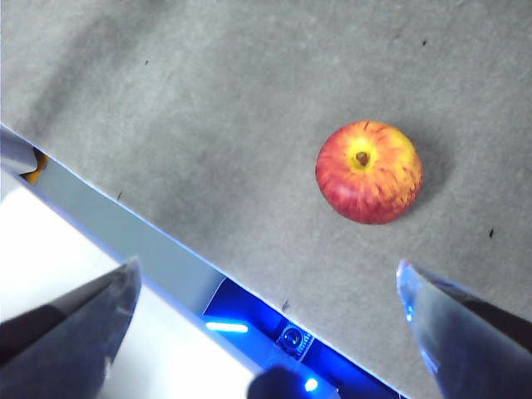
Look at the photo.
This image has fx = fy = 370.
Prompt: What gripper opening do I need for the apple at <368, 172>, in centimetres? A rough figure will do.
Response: About 7 centimetres across.

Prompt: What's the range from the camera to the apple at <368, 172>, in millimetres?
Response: Roughly 247 millimetres from the viewpoint.

